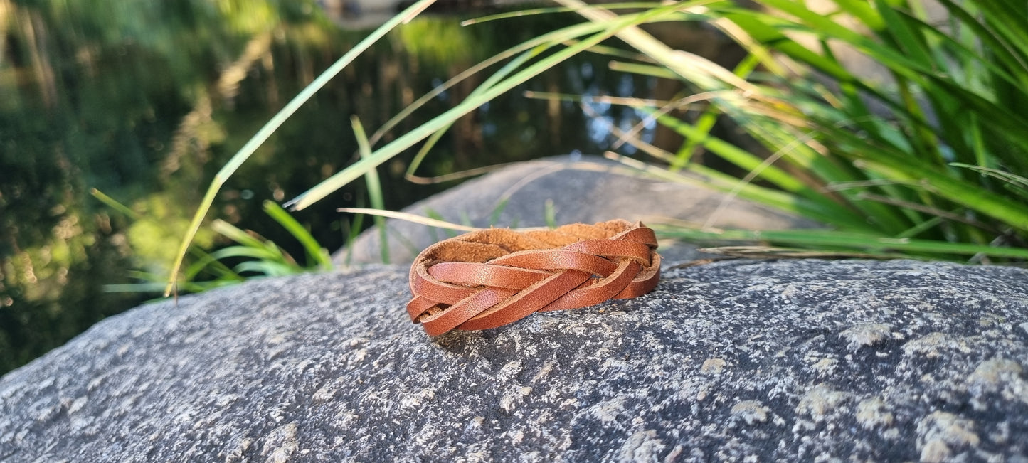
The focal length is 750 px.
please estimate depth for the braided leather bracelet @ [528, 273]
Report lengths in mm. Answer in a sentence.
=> The range from the camera to the braided leather bracelet @ [528, 273] is 203mm.
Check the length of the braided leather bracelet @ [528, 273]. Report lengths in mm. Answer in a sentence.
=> Judging from the image, the braided leather bracelet @ [528, 273] is about 68mm long.
